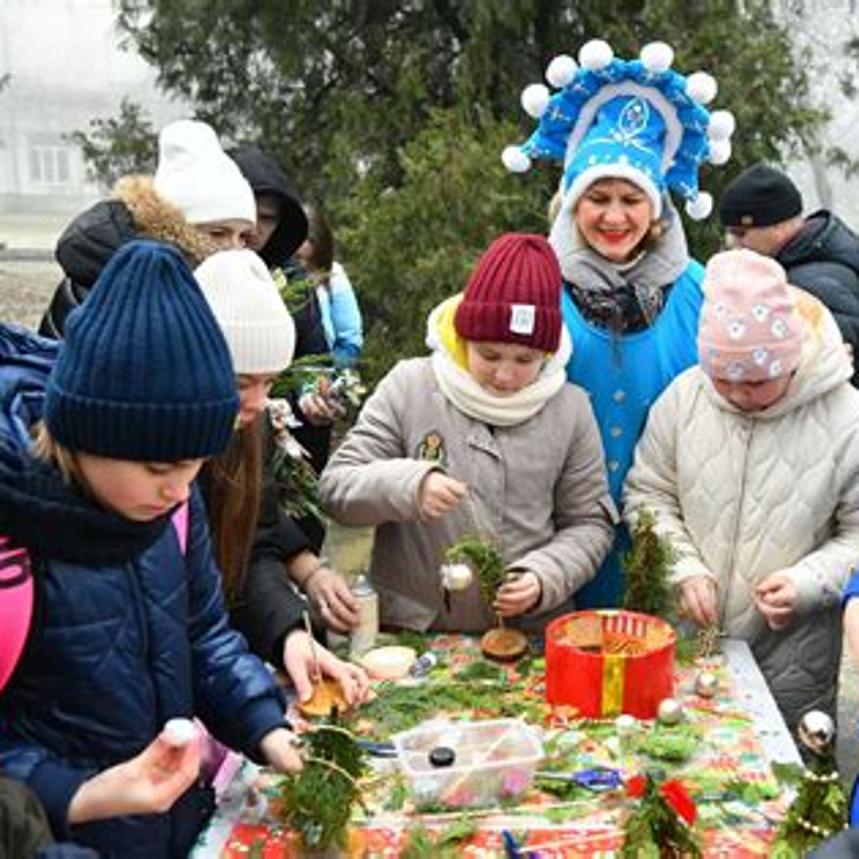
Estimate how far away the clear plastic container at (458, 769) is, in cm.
216.2
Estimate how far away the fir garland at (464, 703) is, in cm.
252.1
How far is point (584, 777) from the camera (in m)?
2.209
